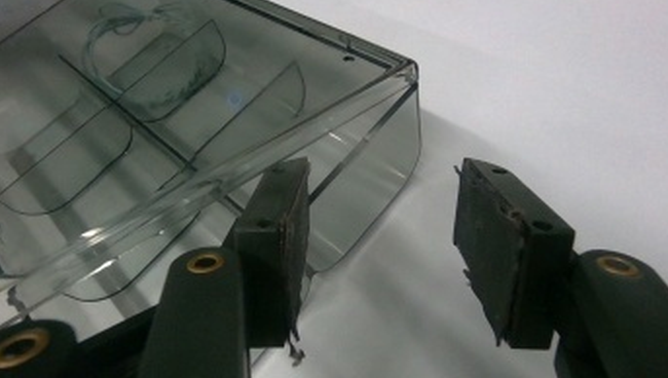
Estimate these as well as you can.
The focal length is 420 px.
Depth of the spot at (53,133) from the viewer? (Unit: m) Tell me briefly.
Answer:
The spot at (53,133) appears at a camera distance of 0.220 m.
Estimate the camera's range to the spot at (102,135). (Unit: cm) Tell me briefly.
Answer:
The camera is separated from the spot at (102,135) by 21.0 cm.
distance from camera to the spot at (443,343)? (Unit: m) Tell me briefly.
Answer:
The spot at (443,343) lies at roughly 0.130 m from the camera.
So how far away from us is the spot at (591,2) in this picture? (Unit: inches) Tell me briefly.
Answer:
The distance from the camera to the spot at (591,2) is 7.4 in.
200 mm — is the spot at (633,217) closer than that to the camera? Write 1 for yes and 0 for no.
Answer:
1
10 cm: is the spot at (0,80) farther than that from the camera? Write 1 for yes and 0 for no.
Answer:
1
